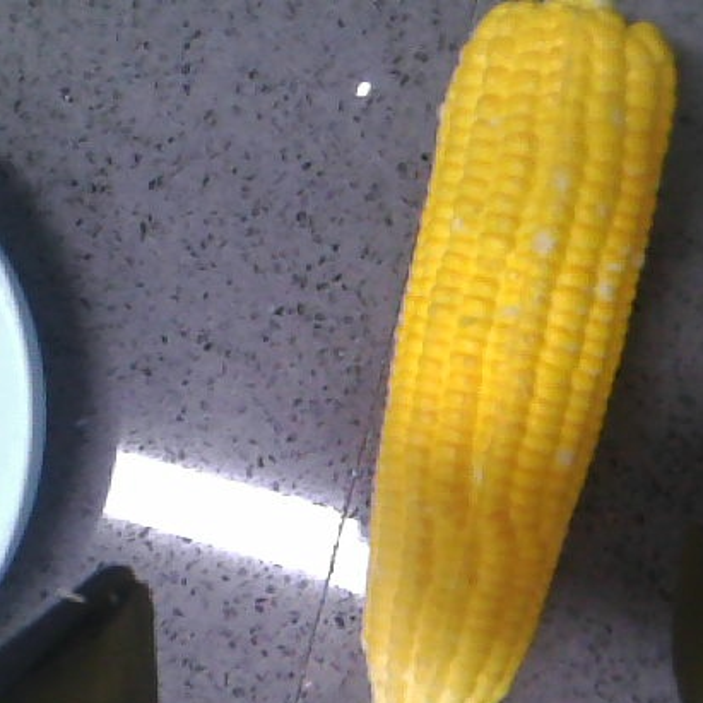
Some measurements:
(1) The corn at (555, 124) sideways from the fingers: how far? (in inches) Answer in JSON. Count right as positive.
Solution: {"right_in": 1.1}
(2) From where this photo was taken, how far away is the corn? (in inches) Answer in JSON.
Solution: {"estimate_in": 6.8}
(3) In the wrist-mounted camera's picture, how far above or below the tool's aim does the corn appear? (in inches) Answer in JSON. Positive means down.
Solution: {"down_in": -2.4}
